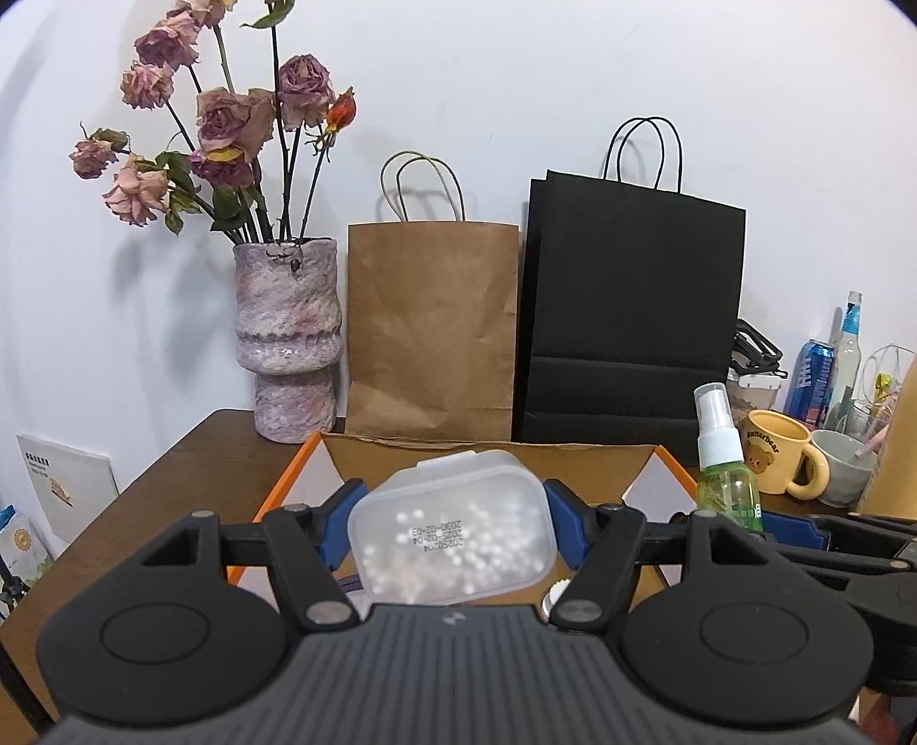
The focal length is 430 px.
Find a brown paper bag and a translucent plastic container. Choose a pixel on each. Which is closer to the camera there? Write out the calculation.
Brown paper bag: at (431, 290), depth ~ 48.7 cm
Translucent plastic container: at (457, 529), depth ~ 11.5 cm
Comparison: 11.5 < 48.7
Closer to the camera: translucent plastic container
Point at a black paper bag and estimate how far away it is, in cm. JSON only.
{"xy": [631, 275], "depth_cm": 42.8}
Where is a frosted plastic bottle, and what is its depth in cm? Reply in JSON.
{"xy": [727, 490], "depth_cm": 15.8}
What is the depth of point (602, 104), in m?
0.46
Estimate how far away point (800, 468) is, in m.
0.40
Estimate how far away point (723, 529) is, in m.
0.08
